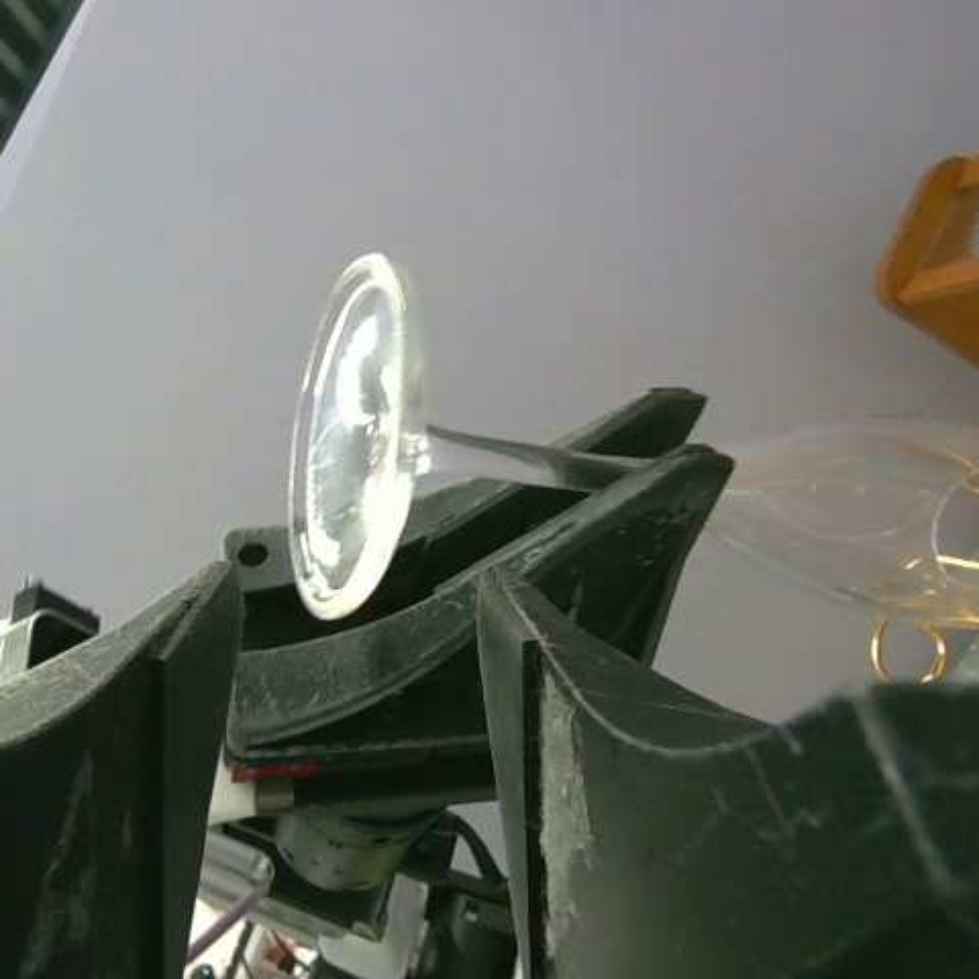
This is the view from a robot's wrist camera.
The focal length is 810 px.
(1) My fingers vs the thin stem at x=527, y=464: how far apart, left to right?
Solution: Right 32 millimetres.
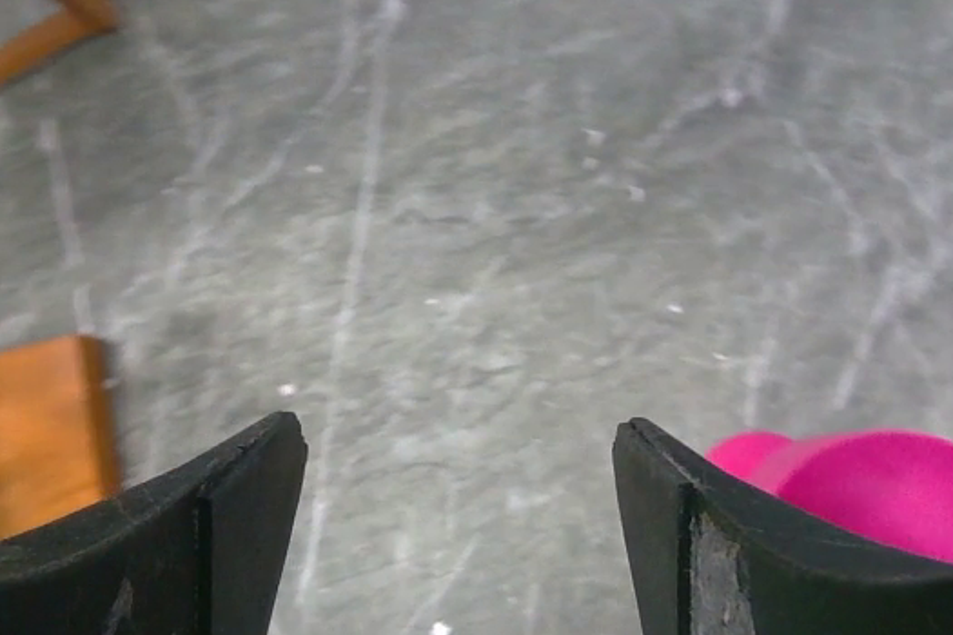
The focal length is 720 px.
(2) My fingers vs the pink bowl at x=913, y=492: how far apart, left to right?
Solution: Right 140 millimetres.
